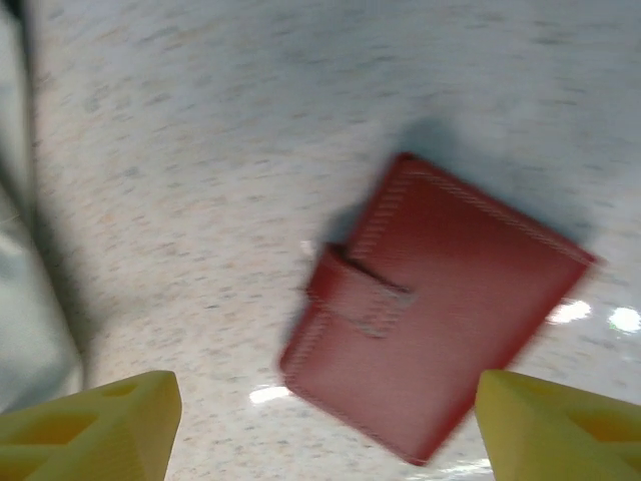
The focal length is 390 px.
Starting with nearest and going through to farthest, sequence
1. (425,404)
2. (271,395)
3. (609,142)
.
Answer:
(609,142)
(425,404)
(271,395)

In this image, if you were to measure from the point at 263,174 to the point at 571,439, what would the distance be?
0.417ft

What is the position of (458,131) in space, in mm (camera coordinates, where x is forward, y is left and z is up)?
(135, -47, 39)

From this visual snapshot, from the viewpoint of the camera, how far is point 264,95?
0.15 meters

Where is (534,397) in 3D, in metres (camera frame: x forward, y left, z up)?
(0.075, -0.041, -0.029)

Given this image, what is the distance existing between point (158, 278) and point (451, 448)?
0.495 feet

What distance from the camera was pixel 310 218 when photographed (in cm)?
15.6

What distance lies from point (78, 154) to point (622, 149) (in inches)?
8.29

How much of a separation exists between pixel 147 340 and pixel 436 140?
6.30 inches

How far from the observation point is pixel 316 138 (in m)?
0.15

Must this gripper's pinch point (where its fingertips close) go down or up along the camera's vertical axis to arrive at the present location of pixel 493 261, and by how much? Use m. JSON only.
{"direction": "up", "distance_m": 0.029}

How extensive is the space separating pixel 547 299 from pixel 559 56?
7.8 centimetres

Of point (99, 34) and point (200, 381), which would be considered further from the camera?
point (200, 381)

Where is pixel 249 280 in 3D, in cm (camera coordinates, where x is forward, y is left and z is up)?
(16.9, 3.1, -1.5)

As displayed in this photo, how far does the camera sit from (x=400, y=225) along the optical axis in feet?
0.43

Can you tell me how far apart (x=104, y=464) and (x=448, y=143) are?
130 mm

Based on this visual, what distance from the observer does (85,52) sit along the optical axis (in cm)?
15.8

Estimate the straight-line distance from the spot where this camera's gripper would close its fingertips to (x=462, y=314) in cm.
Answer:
6.4

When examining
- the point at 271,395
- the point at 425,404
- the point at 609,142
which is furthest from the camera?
the point at 271,395

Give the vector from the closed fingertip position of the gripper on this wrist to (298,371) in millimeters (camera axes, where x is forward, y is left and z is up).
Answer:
(64, 11, -16)

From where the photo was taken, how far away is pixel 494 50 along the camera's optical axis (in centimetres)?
12.7

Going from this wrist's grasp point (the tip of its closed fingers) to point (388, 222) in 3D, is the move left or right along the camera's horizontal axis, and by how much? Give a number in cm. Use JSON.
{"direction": "right", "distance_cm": 2.1}

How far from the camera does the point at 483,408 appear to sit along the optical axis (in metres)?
0.09

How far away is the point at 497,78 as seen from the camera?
0.13 metres

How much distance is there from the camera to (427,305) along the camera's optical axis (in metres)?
0.14

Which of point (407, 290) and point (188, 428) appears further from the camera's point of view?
point (188, 428)
